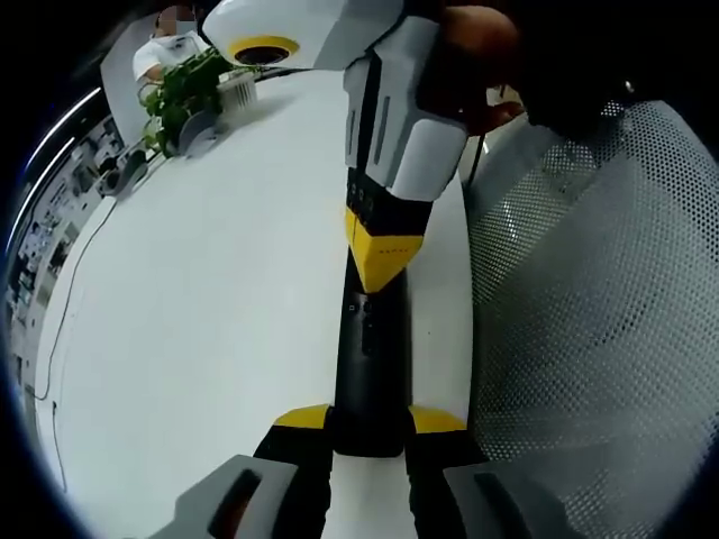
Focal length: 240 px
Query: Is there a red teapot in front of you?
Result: No, there isn't.
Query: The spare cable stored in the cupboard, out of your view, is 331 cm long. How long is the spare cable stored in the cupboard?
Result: The spare cable is 331 cm long.
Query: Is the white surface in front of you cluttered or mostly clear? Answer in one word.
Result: Clear
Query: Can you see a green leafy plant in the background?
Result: Yes, there is one.
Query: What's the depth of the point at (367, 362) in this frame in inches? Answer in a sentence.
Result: From where the picture was taken, the point at (367, 362) is about 5 inches away.
